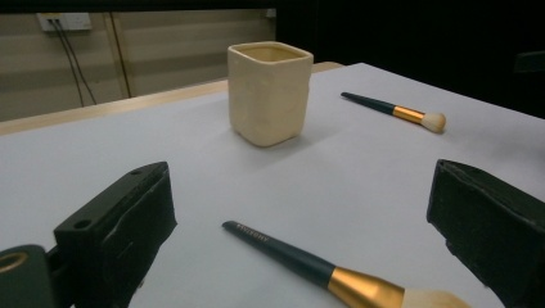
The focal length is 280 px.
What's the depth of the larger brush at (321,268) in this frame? 197mm
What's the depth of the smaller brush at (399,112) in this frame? 447mm
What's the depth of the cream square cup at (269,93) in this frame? 302mm
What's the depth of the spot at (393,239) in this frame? 244mm
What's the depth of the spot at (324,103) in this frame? 484mm
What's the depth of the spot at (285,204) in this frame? 270mm
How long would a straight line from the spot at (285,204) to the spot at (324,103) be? 266mm
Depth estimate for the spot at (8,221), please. 230mm
